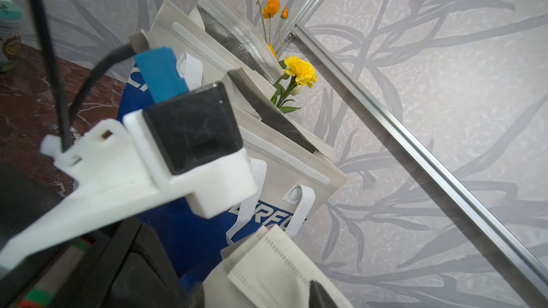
<question>Please report the distance between the fingertips and the white strap located at x=244, y=215. Roughly is fine.</question>
<answer>16 centimeters.</answer>
